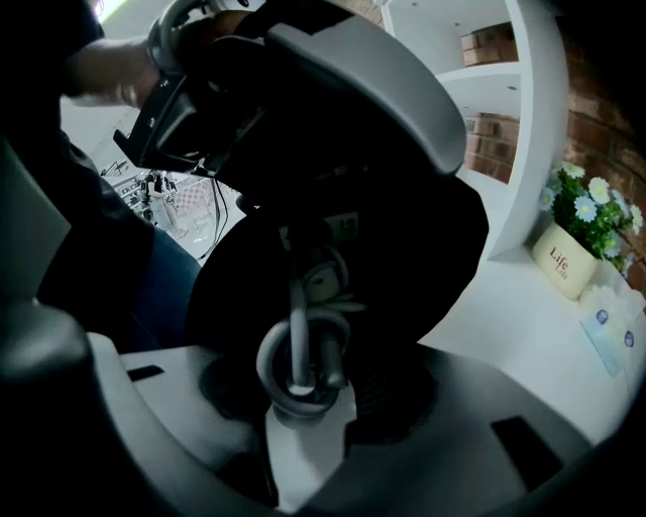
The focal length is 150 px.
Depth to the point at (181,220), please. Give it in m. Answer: 2.27 m
